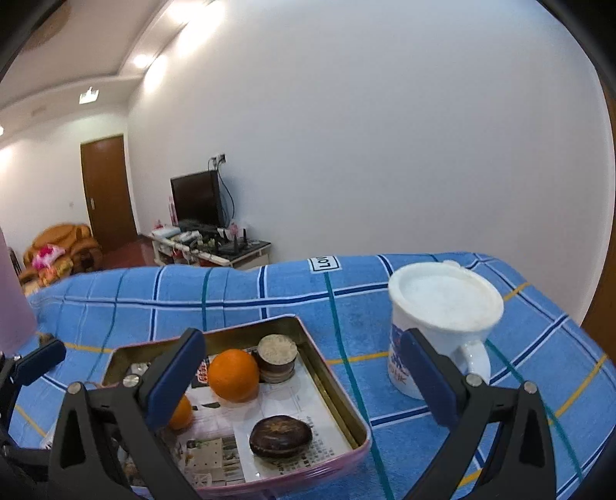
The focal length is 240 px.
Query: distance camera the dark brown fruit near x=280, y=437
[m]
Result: 0.122 m
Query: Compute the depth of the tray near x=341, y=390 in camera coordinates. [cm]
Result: 14.0 cm
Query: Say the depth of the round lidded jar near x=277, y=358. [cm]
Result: 18.7 cm
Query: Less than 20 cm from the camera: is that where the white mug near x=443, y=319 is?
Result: Yes
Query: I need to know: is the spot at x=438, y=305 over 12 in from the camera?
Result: No
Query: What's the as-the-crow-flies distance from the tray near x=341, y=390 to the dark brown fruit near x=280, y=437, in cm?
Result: 5.2 cm
